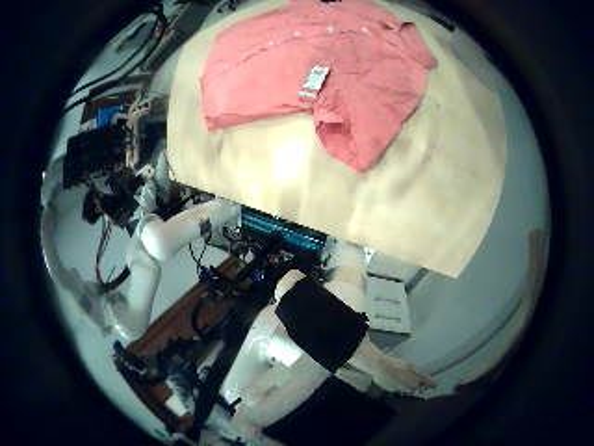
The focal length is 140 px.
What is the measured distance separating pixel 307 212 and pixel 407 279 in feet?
4.324

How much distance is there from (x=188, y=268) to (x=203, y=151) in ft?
5.220

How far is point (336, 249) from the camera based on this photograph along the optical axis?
34.1 cm

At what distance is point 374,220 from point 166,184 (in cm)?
181.0

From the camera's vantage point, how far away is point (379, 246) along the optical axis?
298 mm

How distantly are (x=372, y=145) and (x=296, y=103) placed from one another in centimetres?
18.3

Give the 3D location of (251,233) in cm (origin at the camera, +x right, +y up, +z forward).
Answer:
(-16.0, -5.5, 53.2)

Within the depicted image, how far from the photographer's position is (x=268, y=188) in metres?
0.363

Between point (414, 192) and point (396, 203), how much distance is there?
0.046 meters

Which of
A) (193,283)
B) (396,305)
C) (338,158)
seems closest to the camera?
(338,158)

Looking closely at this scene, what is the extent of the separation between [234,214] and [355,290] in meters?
0.450

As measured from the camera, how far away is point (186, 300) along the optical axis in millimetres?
1085

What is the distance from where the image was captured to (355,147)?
0.225 m

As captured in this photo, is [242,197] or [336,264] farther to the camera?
[242,197]

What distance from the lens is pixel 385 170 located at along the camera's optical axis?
0.234 m

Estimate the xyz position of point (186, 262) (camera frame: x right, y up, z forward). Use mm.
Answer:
(-1323, -548, 1439)

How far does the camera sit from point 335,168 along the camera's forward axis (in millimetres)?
275

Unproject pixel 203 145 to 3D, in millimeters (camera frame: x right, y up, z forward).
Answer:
(-309, 254, 398)

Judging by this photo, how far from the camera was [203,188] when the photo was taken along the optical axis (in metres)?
0.483

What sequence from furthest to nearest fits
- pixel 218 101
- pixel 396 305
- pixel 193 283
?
pixel 193 283 > pixel 396 305 > pixel 218 101

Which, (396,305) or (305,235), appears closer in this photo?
(305,235)

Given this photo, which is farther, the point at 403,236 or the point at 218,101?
the point at 218,101

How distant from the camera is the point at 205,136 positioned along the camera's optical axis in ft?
1.245
